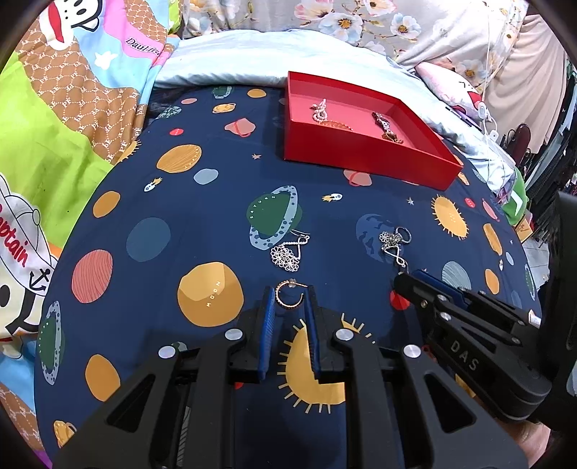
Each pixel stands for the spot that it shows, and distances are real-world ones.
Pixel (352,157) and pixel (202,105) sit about 26cm from each other.
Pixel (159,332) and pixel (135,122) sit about 34cm from each other.
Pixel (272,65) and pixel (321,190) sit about 37cm from each other.
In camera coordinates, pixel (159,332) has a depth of 12cm.
